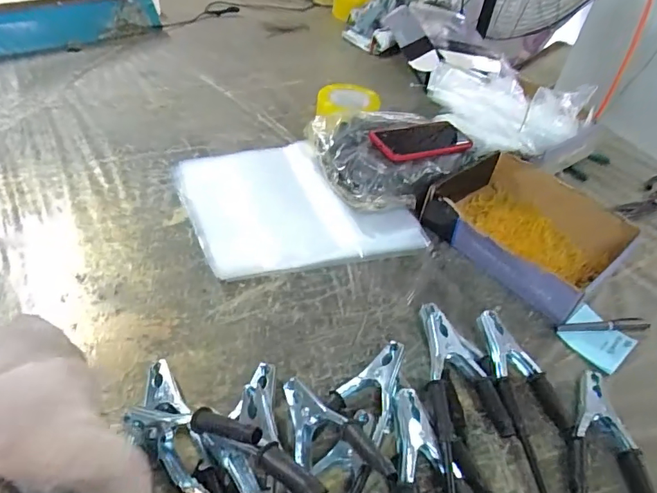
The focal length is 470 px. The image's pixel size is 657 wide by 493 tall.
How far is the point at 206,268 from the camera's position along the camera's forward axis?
62.4cm

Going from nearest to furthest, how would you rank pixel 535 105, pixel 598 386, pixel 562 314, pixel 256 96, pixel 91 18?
1. pixel 598 386
2. pixel 562 314
3. pixel 535 105
4. pixel 256 96
5. pixel 91 18

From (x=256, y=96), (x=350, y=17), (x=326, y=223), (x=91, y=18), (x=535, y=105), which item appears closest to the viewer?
(x=326, y=223)

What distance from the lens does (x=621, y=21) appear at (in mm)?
1229

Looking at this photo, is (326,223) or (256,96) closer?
(326,223)

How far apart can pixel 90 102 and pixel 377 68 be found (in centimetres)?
59.6

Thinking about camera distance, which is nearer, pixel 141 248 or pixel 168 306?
pixel 168 306

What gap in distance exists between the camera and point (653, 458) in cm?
49.8

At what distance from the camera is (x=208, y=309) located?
57.8 cm

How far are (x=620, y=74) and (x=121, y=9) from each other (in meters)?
1.306

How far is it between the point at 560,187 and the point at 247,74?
0.681 meters

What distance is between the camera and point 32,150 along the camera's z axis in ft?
2.578

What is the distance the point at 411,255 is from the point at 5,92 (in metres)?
0.807

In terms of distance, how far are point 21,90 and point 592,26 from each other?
1.439 meters

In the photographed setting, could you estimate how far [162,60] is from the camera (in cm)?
105.5

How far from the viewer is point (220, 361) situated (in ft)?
1.749

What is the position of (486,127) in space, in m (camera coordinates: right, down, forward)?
(0.270, -0.203, 0.804)

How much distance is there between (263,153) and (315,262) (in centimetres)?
25.0

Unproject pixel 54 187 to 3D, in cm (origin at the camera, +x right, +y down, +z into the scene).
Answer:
(-41.5, -8.9, 71.7)

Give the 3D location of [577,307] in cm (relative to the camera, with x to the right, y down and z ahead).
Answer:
(32.1, 7.9, 60.8)

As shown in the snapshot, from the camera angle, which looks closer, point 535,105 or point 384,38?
point 535,105

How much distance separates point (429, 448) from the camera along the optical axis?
1.517 feet

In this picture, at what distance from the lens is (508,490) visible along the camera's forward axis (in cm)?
46.1
